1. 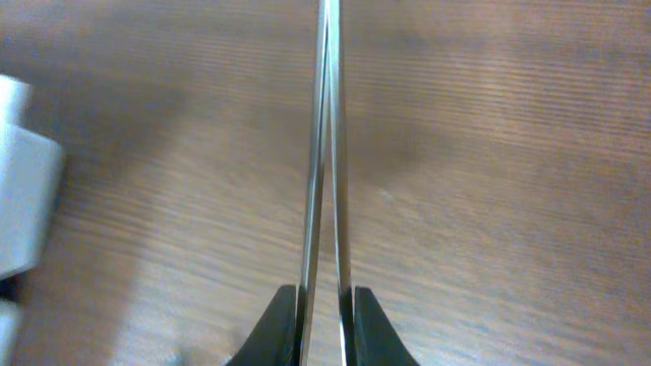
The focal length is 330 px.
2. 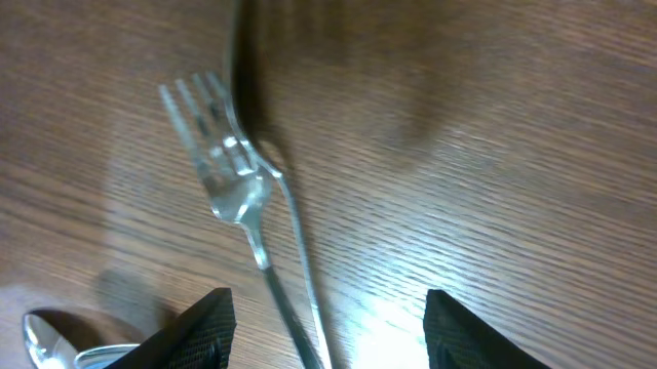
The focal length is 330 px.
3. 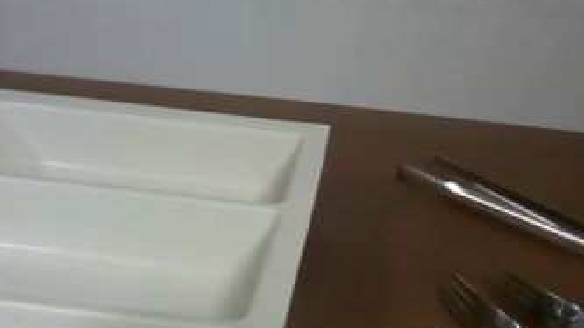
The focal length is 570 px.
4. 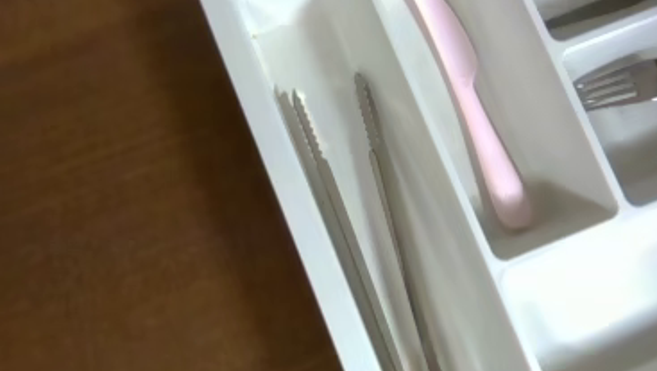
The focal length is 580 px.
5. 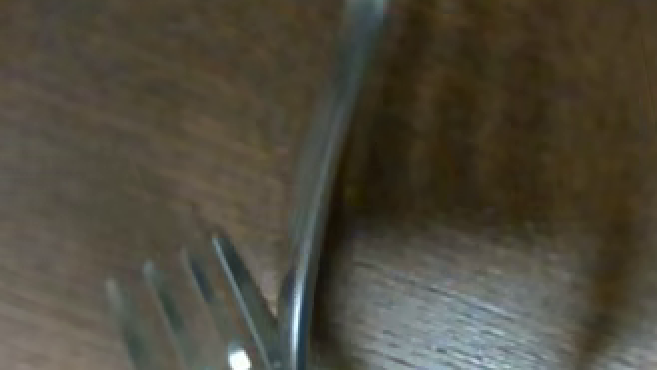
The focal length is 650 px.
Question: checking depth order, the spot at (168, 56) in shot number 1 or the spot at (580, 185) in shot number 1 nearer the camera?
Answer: the spot at (580, 185) in shot number 1

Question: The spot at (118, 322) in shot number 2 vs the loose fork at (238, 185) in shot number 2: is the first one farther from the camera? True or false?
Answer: true

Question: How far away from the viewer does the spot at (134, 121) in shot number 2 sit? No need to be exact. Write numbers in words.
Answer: thirteen centimetres

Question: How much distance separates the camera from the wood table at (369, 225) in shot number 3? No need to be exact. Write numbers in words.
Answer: forty-two centimetres

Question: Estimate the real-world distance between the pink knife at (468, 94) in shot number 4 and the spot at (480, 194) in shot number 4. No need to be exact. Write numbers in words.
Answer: six centimetres

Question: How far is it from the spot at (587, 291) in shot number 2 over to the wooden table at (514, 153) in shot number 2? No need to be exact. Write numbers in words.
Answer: seven centimetres

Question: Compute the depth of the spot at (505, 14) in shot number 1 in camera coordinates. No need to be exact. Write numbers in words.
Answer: seventeen centimetres

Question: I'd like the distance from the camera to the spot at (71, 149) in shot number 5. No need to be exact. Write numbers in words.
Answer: ten centimetres

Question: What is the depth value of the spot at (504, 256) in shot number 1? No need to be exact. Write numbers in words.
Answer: sixteen centimetres

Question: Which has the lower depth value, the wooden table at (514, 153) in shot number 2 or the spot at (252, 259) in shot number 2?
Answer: the wooden table at (514, 153) in shot number 2

